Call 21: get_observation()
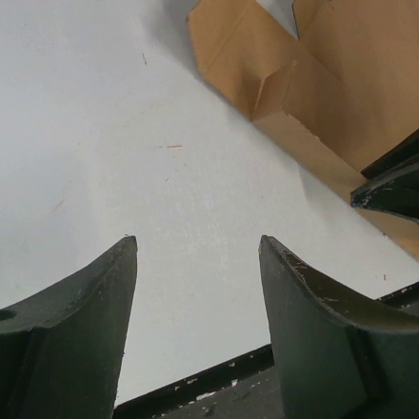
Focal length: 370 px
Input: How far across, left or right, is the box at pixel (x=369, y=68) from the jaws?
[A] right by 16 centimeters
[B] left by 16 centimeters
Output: A
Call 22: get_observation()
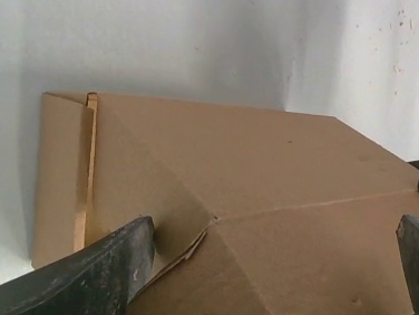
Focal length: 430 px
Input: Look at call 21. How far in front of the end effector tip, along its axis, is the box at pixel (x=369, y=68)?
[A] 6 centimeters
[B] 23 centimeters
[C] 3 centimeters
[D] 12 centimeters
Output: B
